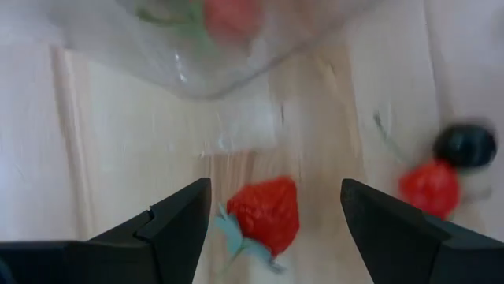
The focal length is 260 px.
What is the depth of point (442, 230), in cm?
6.3
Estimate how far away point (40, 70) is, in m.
0.123
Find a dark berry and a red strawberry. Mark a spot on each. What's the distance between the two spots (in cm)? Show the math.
Dark berry: at (465, 146), depth ~ 11.4 cm
Red strawberry: at (264, 217), depth ~ 10.8 cm
Gap in the image plane ~ 9.6 cm
Depth gap = 11.4 - 10.8 = 0.6 cm
Straight-line distance = sqrt(gap in the image plane**2 + depth gap**2) = sqrt(9.6**2 + 0.6**2) = 9.6 cm
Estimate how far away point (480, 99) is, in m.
0.134
